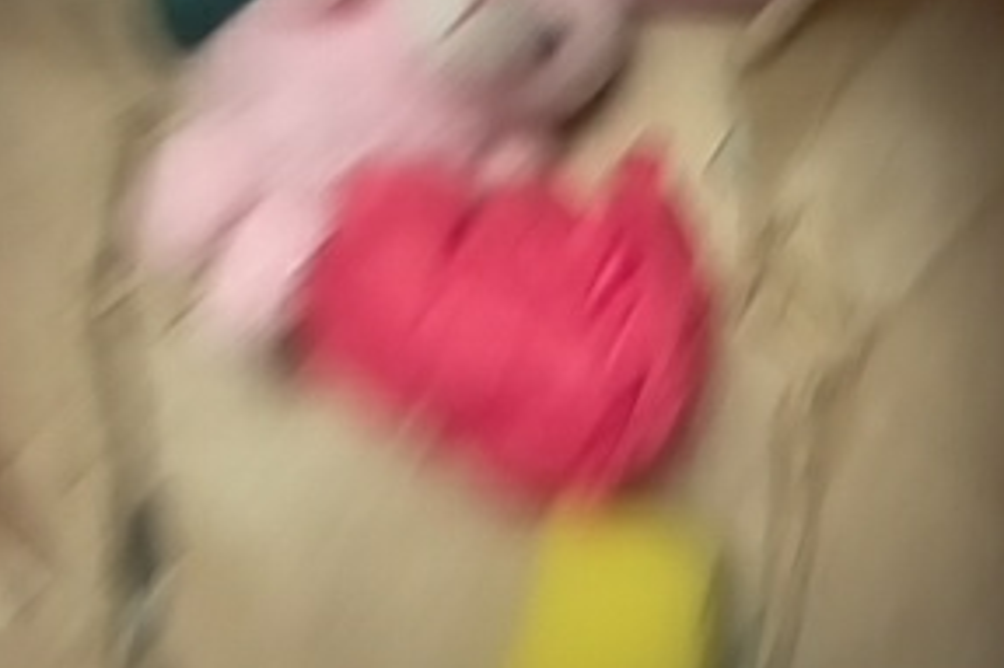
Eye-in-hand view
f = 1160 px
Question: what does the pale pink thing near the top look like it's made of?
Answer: it looks like soft, plush fabric.

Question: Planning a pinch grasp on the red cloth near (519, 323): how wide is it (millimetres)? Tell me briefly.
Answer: Maybe 55 millimetres.

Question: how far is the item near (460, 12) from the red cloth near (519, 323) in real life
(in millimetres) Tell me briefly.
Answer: About 47 millimetres, straight-line.

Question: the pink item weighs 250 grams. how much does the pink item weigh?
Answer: the pink item weighs 250 grams.

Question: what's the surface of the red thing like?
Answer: lumpy, with folds or creases

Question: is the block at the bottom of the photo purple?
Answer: no, it's yellow

